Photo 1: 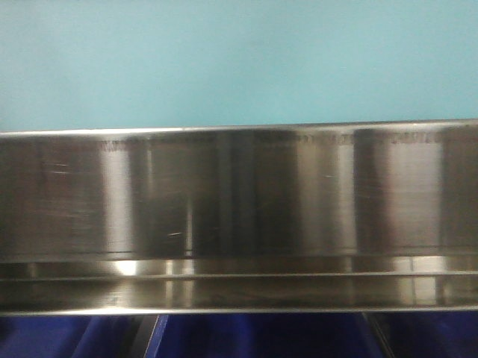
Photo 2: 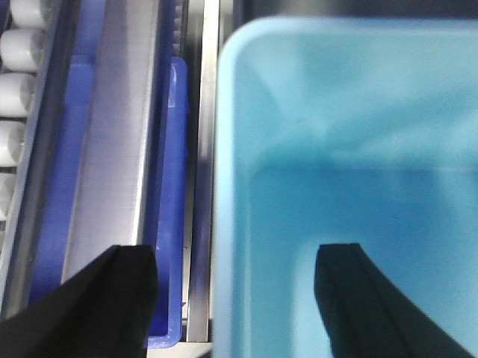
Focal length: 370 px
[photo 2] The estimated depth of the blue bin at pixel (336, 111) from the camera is 0.164 m.
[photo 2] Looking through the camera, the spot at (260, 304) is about 0.227 m away.
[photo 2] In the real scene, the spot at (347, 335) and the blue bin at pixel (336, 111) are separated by 0.105 m, point to point.
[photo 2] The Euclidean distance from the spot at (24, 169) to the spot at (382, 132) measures 0.212 m.
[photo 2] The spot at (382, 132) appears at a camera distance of 0.184 m.
